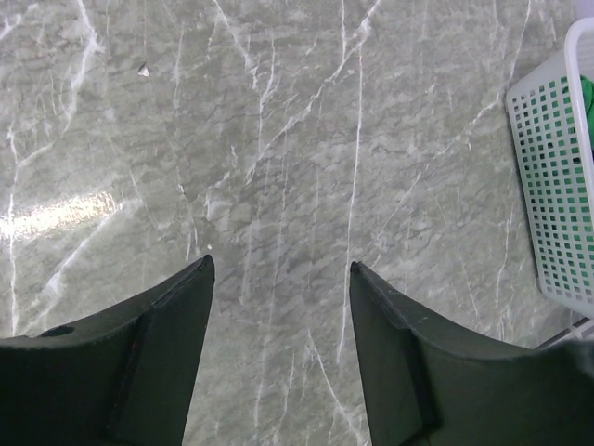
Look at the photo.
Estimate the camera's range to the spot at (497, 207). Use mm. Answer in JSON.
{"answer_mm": 452}
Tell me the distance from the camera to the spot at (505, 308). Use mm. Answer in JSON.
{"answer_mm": 455}
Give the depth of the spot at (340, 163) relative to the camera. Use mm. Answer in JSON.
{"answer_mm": 372}
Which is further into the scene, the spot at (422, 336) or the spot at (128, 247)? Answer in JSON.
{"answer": "spot at (128, 247)"}
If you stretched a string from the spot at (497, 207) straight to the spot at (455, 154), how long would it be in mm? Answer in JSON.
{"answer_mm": 92}
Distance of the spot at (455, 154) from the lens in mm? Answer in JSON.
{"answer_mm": 428}
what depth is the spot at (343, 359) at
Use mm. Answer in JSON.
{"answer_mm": 370}
